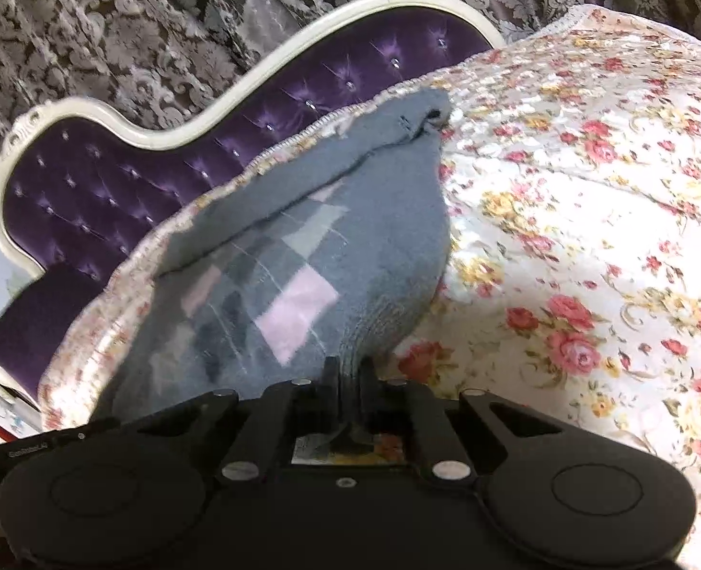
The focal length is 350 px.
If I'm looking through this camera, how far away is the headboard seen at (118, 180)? approximately 0.694 metres
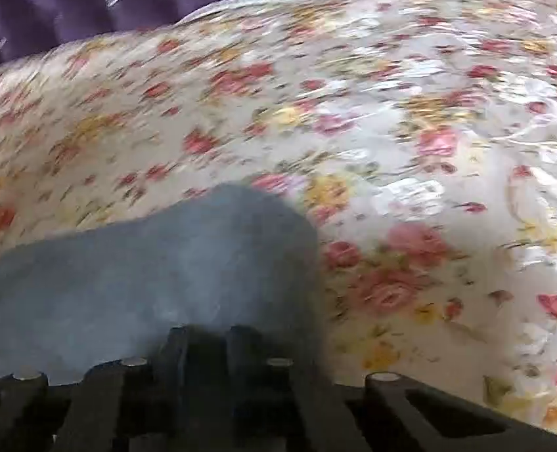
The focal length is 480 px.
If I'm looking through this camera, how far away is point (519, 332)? approximately 0.142 metres
